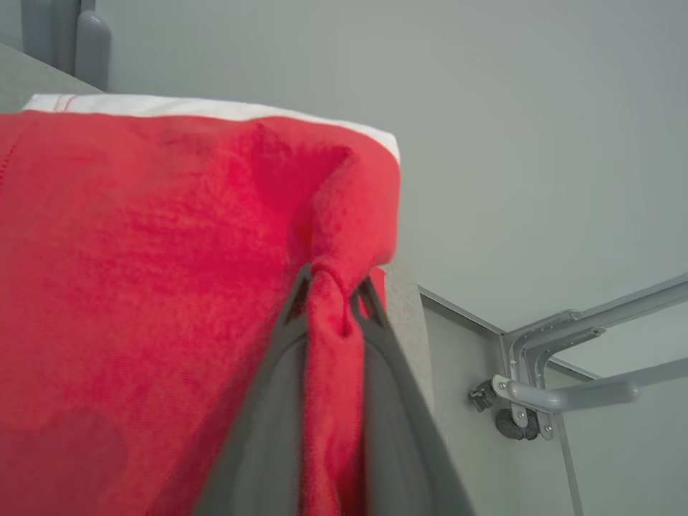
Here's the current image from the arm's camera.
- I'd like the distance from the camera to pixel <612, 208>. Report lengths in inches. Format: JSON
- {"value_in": 21.8}
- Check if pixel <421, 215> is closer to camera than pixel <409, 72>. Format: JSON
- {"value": false}
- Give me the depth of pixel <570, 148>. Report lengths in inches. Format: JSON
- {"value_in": 19.7}
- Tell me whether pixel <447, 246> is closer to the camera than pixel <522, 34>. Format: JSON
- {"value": false}
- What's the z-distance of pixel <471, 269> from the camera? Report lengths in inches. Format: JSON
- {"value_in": 29.1}
